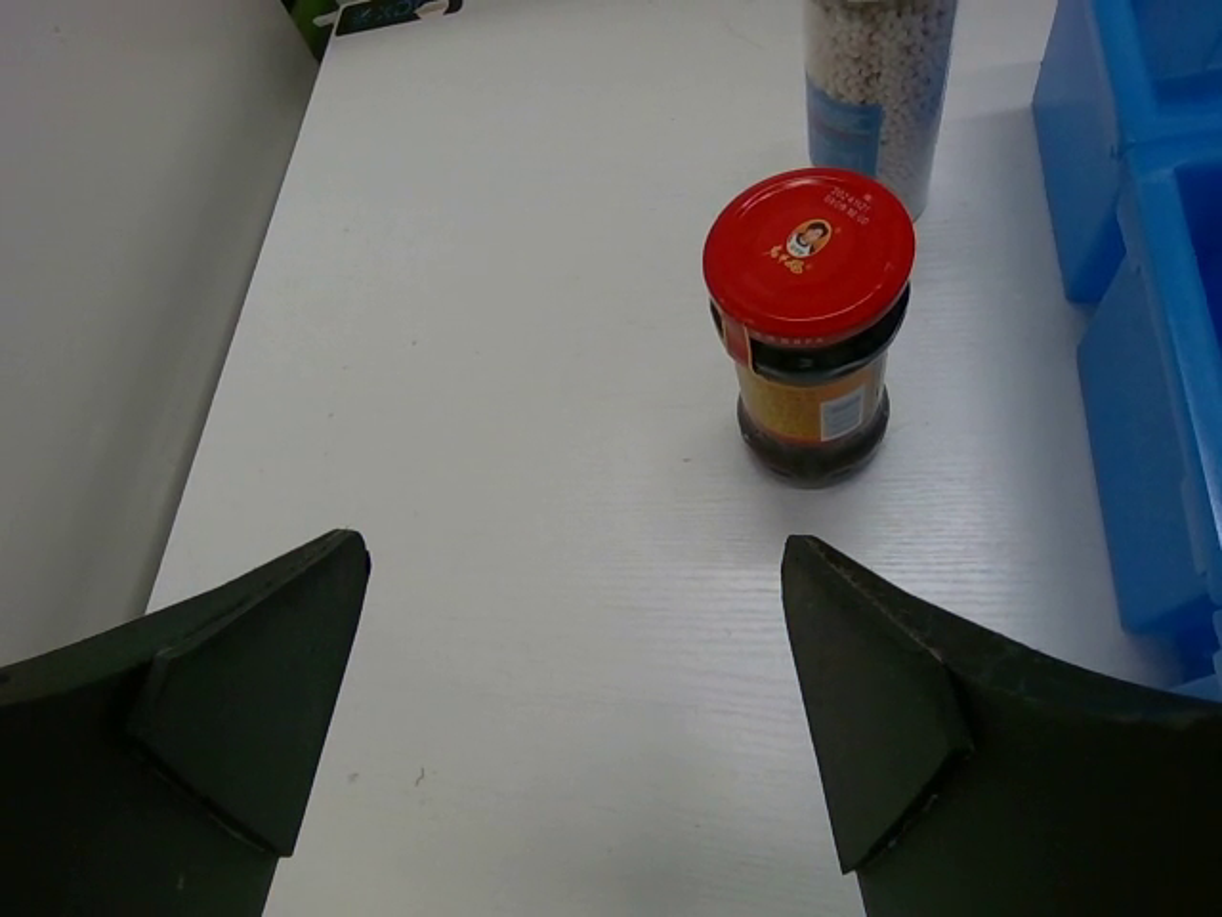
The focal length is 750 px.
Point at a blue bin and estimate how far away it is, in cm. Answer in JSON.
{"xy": [1156, 488], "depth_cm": 25.1}
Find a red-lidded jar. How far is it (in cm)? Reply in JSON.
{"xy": [812, 249], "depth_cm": 23.6}
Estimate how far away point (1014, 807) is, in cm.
6.5
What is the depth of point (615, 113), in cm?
47.0
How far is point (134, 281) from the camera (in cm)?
48.0
